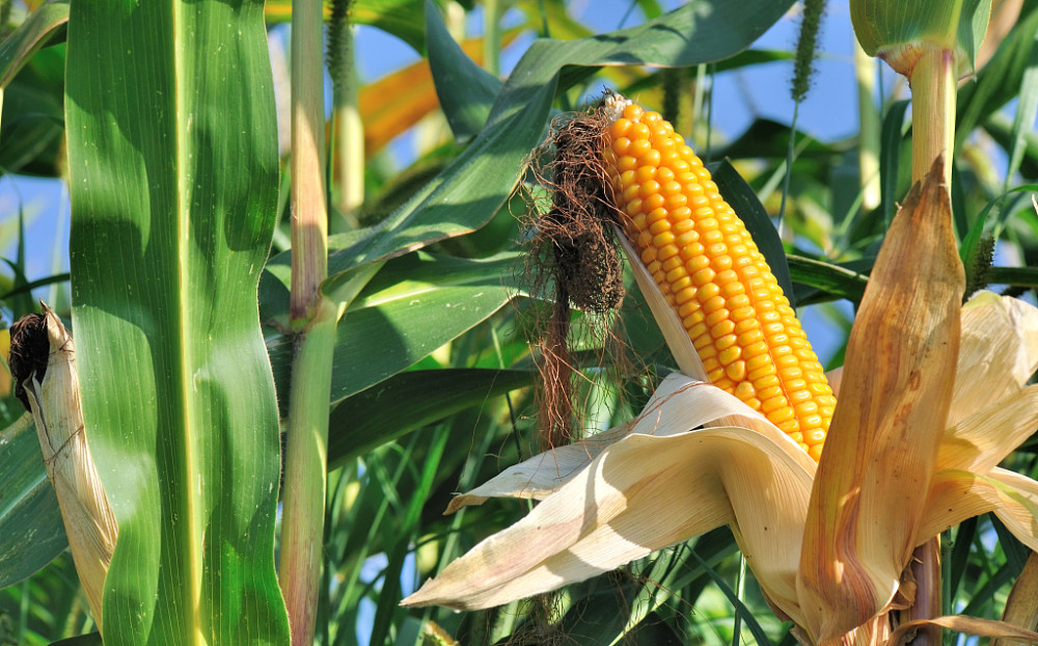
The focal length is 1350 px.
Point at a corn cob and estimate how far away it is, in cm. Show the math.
Position in the image: (715, 276)
Endpoints: (606, 99), (818, 457)
Apparent size = sqrt((818 - 606)^2 + (457 - 99)^2) = 416 px
Physical size ≈ 18.2 cm
Distance = focal length * physical size / apparent size = 1350 * 18.2 / 416 = 59.1 cm
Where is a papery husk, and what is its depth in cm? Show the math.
Position in the image: (649, 512)
Endpoints: (403, 602), (814, 465)
Apparent size = sqrt((814 - 403)^2 + (602 - 465)^2) = 433 px
Physical size ≈ 17.5 cm
Distance = focal length * physical size / apparent size = 1350 * 17.5 / 433 = 54.6 cm
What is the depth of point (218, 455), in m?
0.578
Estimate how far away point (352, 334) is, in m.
0.702
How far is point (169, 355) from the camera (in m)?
0.575
